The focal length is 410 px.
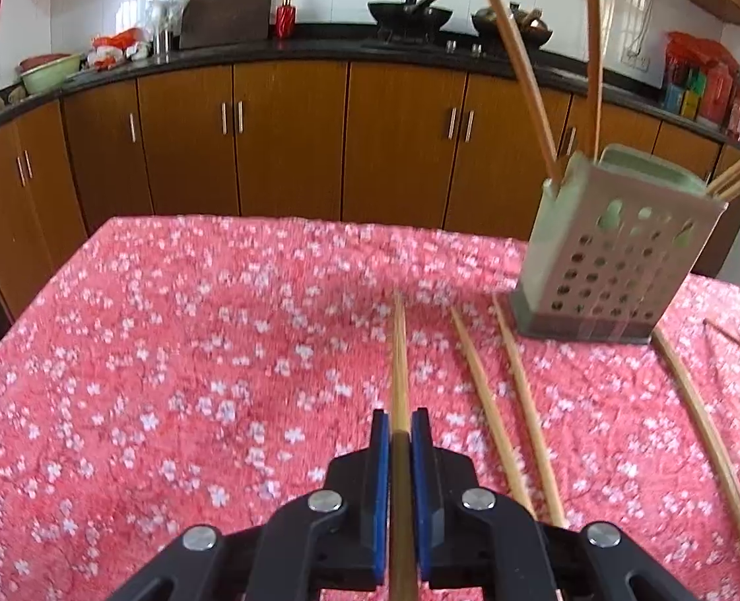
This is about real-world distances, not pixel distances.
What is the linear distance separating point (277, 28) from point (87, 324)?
66.64 inches

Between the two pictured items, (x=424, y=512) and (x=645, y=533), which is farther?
(x=645, y=533)

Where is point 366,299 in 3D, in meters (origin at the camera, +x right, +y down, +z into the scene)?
(-0.003, -0.001, 0.318)

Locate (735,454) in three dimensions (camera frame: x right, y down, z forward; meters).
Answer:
(0.275, 0.114, 0.196)

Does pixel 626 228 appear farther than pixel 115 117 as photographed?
No

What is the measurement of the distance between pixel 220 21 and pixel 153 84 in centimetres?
56.4

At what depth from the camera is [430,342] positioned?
0.929 ft

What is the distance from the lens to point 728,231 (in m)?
1.407

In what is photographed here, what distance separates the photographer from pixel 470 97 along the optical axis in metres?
1.196

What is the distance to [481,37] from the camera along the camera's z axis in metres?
1.298

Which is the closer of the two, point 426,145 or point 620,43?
point 426,145

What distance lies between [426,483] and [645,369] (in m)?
0.281

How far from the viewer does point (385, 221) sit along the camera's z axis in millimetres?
1498

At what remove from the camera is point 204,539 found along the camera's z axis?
0.063 meters

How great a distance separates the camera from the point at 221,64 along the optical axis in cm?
111.5

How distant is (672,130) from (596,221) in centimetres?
154.1

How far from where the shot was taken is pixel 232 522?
0.171 m
